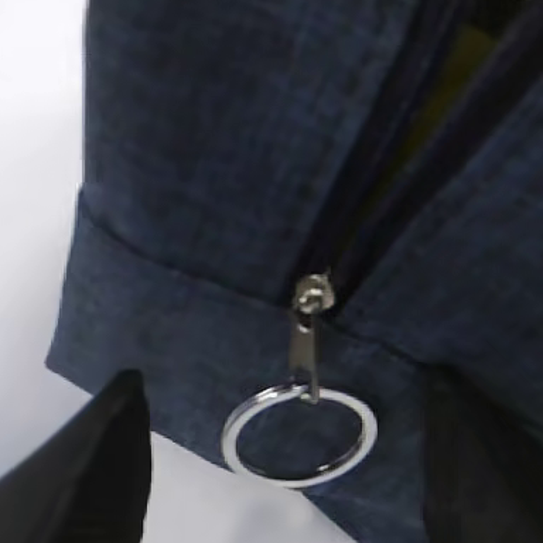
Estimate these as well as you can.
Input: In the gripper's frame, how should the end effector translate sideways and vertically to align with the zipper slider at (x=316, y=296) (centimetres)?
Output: right by 0.6 centimetres, up by 2.1 centimetres
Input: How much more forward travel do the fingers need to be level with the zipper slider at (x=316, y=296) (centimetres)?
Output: 0.5 centimetres
